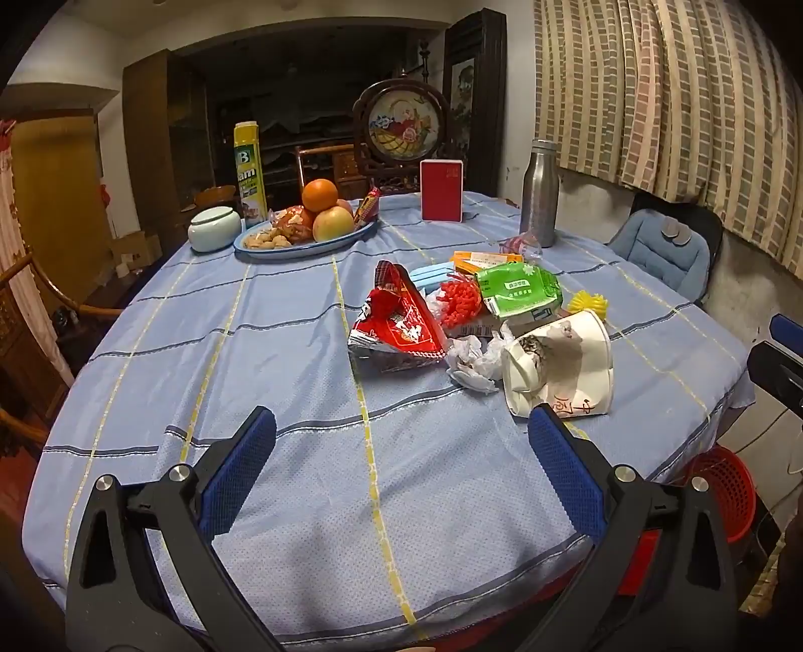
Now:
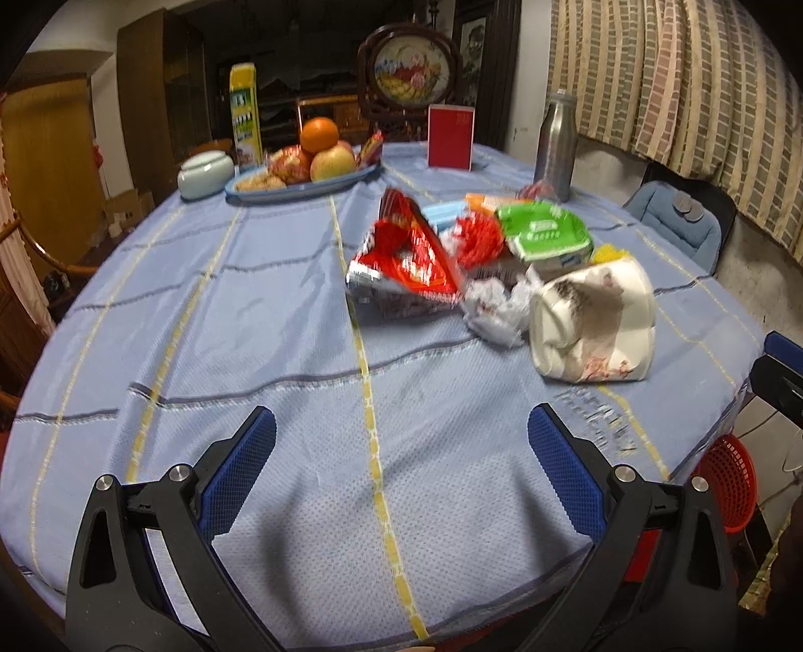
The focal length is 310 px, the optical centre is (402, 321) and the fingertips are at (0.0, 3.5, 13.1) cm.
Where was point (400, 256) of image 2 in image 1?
[393, 319]
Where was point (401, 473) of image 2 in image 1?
[393, 495]
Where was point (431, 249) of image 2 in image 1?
[419, 312]
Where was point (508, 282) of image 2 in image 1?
[487, 335]
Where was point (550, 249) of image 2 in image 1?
[522, 306]
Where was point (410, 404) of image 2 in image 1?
[402, 443]
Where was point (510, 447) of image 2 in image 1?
[481, 475]
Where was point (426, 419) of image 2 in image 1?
[415, 454]
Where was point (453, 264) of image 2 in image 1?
[438, 325]
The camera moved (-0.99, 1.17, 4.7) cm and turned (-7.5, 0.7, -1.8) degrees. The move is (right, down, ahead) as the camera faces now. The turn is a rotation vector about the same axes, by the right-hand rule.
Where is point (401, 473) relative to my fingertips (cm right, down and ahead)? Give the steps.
Same point in image 1: (393, 495)
Lens distortion: too large to triangulate
Depth ~ 13.7 cm
Right of the camera ~ -0.1 cm
Down from the camera ~ 7.4 cm
From the fingertips = (right, down, depth) - fingertips = (-0.1, 7.4, 13.7) - (0.0, 3.5, 13.1) = (-0.1, 3.9, 0.6) cm
Between the fingers? no
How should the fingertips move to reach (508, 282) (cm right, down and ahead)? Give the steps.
Same point in image 1: (487, 335)
Lens distortion: too large to triangulate
Depth ~ 23.2 cm
Right of the camera ~ 8.3 cm
Down from the camera ~ -3.1 cm
From the fingertips = (right, down, depth) - fingertips = (8.3, -3.1, 23.2) - (0.0, 3.5, 13.1) = (8.3, -6.6, 10.1) cm
Between the fingers? no
